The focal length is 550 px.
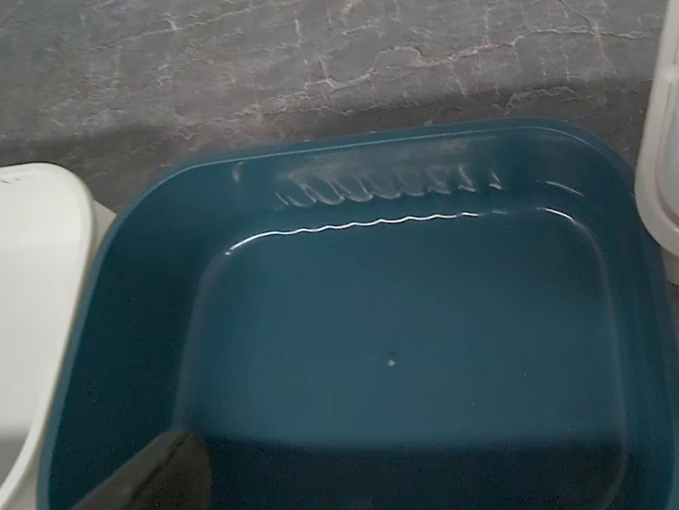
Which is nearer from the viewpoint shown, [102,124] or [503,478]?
[503,478]

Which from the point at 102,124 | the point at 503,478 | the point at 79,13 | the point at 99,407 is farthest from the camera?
the point at 79,13

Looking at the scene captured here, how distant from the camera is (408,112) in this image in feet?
1.05

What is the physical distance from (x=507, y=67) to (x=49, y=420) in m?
0.27

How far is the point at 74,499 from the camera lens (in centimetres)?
26.2

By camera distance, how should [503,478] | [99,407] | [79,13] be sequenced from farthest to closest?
1. [79,13]
2. [99,407]
3. [503,478]

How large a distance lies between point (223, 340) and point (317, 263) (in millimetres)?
60

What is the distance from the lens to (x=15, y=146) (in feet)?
1.43

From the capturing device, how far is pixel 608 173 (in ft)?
0.68

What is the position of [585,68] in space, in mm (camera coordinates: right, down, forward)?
(139, -98, 279)

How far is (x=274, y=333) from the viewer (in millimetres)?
307

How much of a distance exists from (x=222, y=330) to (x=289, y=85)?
146 mm

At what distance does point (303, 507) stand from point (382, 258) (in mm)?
111

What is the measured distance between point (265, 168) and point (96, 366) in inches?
4.17

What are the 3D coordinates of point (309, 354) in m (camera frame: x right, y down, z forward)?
(-0.012, 0.044, 0.297)

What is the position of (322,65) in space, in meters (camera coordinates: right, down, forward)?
(-0.010, -0.115, 0.353)

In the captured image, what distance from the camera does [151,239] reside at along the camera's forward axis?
298mm

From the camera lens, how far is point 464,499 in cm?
24.9

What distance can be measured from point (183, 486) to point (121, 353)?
194 millimetres

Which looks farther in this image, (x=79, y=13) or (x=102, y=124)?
(x=79, y=13)

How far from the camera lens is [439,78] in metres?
0.32

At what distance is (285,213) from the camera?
309mm

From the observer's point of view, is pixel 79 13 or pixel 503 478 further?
pixel 79 13
